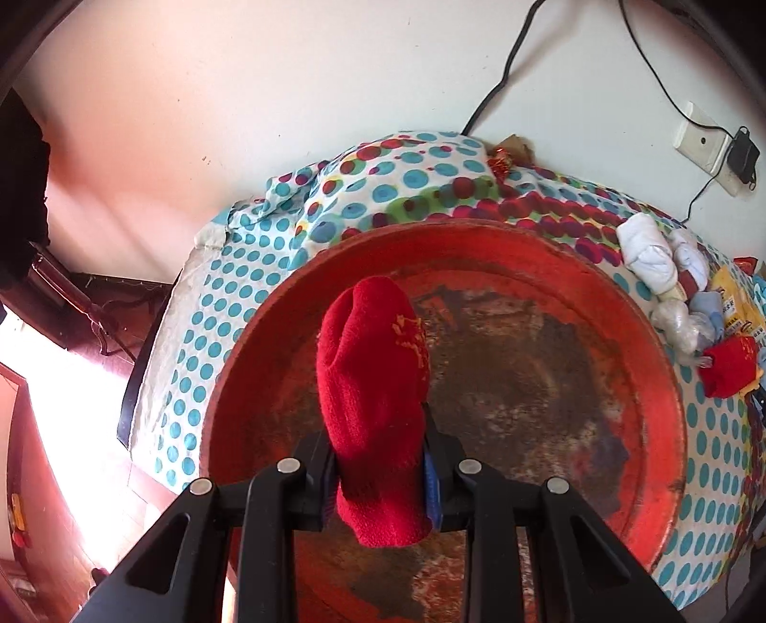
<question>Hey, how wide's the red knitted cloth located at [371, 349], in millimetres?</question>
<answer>Approximately 32 mm.</answer>
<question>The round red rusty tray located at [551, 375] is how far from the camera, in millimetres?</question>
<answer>Approximately 177 mm.</answer>
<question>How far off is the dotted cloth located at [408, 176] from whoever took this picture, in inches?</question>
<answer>Approximately 9.9 in.</answer>
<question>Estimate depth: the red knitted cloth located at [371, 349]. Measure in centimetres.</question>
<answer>Approximately 9.3 cm.</answer>
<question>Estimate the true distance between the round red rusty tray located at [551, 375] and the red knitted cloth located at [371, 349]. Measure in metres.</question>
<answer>Approximately 0.151 m.</answer>
